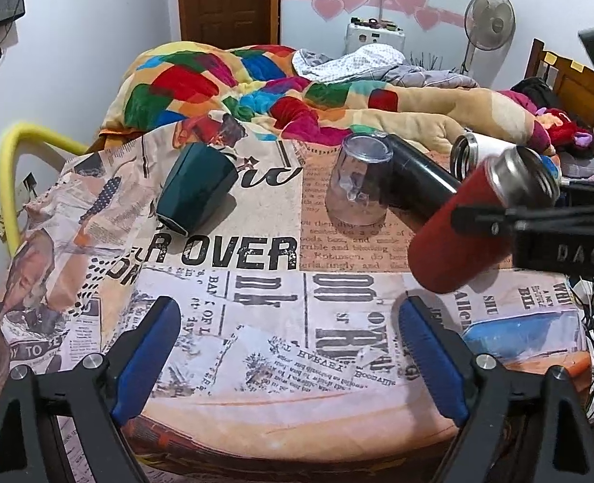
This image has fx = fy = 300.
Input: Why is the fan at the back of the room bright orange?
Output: It isn't orange; it's whitish-grey.
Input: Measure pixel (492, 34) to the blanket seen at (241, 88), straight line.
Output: 62.9 in.
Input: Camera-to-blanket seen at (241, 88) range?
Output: 31.6 in.
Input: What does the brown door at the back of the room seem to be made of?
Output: Wood
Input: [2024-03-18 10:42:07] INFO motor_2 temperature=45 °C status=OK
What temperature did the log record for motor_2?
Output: The log recorded 45 °C for motor_2.
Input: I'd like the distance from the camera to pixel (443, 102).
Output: 25.5 in.
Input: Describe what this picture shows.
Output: Several cups and bottles sit on a table with a newspaper-print cover, with black robot grippers in the foreground and a bed behind.
